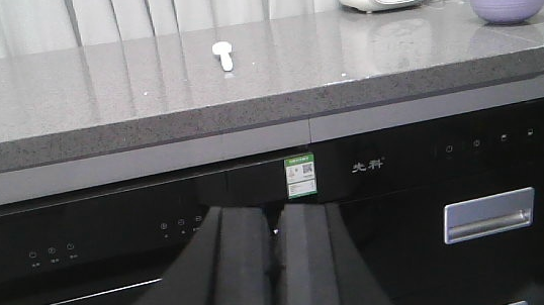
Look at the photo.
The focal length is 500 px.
At full length, the drawer handle at (482,216) measures close to 161 millimetres.
The vector from the lilac bowl at (510,3) to the drawer handle at (482,216) has a length of 366 millimetres.
